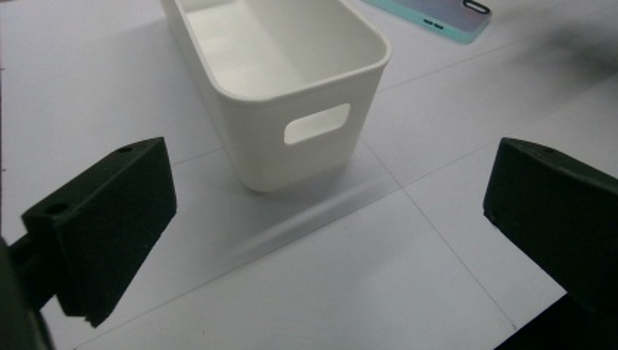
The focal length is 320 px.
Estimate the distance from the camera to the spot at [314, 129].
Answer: Estimated at 25.7 cm.
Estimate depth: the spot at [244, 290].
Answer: Looks like 18.4 cm.
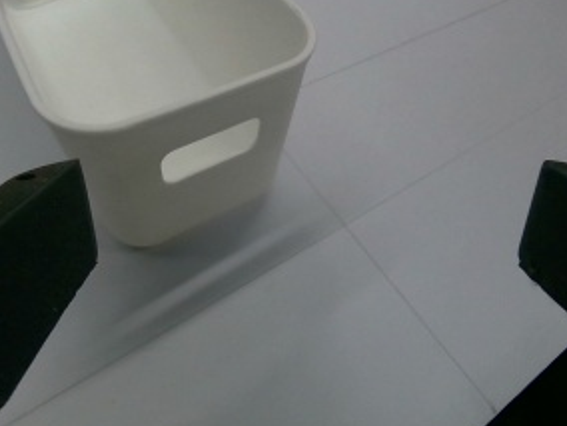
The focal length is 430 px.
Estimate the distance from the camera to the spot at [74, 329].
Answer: Estimated at 18.4 cm.
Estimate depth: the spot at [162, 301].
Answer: Looks like 19.5 cm.
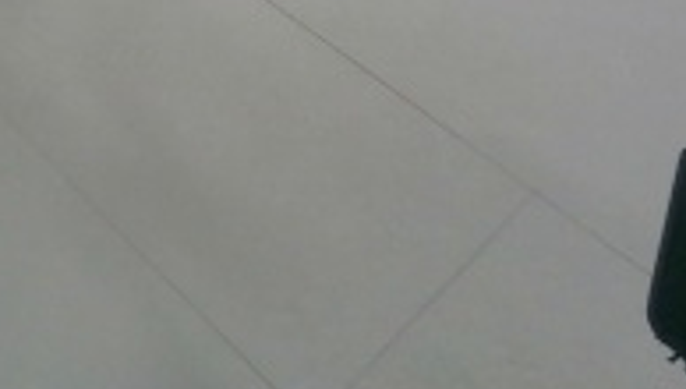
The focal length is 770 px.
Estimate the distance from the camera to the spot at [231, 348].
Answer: Estimated at 20.4 cm.
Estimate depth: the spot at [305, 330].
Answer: Looks like 20.8 cm.
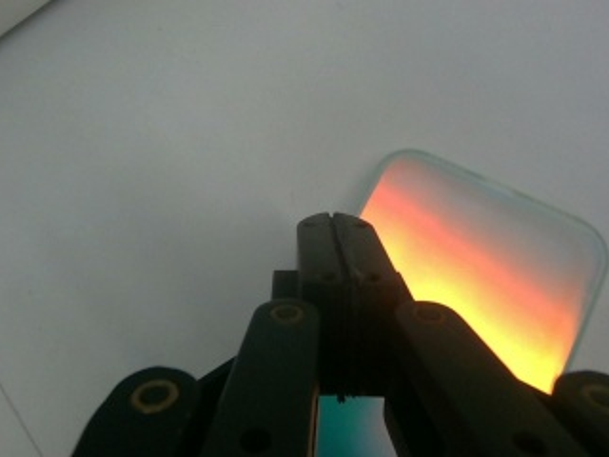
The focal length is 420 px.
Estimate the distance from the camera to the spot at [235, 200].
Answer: Estimated at 14.4 cm.
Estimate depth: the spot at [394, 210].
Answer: Looks like 14.1 cm.
